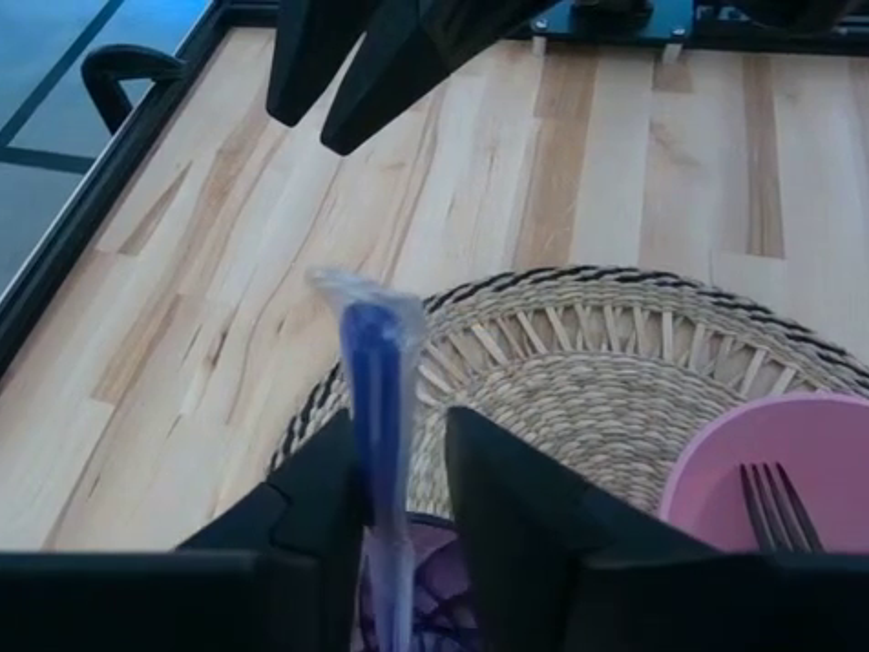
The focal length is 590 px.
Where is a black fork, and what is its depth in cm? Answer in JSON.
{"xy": [771, 503], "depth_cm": 27.7}
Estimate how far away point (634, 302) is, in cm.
37.6
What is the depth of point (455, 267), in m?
0.41
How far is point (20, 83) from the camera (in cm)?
226.2
